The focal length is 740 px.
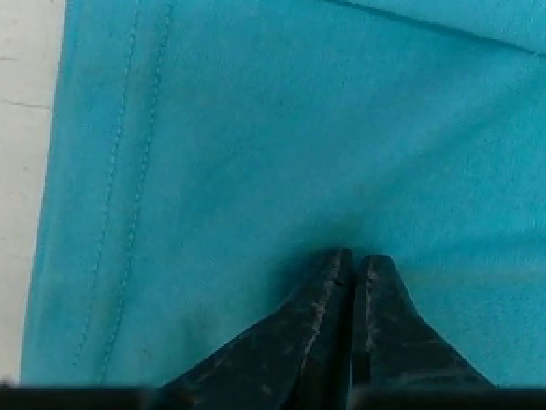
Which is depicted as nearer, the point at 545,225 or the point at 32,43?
the point at 545,225

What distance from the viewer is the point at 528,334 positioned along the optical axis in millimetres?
142

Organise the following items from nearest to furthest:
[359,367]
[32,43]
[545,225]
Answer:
[359,367], [545,225], [32,43]

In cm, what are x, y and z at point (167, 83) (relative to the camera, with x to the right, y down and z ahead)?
(-2.1, -2.4, 15.2)

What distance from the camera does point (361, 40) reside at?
0.464 ft

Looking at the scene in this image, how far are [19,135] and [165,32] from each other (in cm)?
4.0

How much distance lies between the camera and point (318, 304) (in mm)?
112

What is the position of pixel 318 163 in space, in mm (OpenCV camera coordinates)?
(9, -8, 145)

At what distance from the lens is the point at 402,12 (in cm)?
13.6

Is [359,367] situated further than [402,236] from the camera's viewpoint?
No

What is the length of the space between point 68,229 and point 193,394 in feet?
0.293

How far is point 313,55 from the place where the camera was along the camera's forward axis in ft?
0.472

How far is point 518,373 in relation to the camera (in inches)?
5.66

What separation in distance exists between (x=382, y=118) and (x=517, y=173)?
0.028 metres

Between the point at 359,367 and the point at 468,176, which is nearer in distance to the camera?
the point at 359,367

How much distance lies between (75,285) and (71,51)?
1.92 inches

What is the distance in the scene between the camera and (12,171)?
16.6cm

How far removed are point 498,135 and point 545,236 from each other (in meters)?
0.022

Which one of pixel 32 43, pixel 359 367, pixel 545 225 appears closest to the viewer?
pixel 359 367

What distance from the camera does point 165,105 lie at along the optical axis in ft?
0.500

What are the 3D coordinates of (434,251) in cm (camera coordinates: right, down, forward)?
(3.2, 0.9, 14.4)

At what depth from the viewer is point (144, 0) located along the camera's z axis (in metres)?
0.150

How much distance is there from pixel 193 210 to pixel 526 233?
0.067 m
